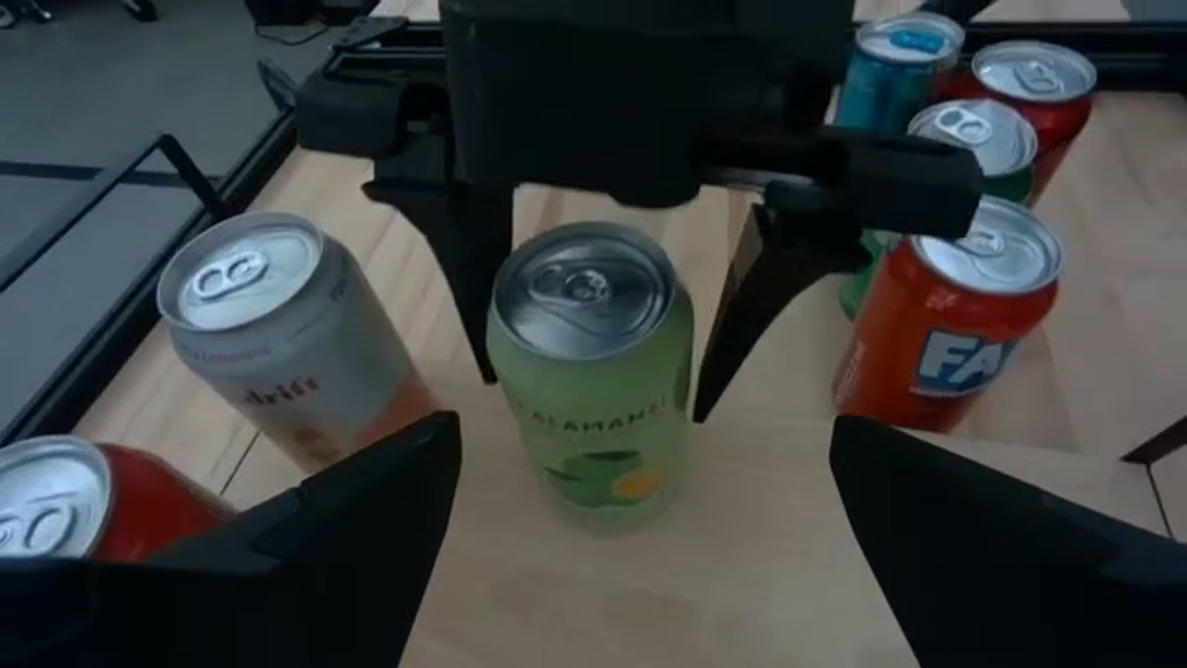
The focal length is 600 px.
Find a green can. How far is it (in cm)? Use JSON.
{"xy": [592, 372], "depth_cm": 16.7}
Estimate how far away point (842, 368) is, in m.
0.311
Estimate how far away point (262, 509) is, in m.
0.068
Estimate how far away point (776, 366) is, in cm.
34.8
